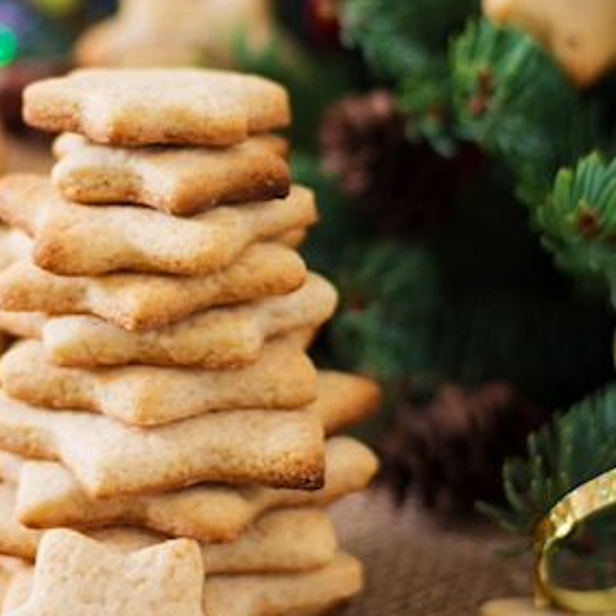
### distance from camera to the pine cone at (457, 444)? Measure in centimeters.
Close to 51.9 cm.

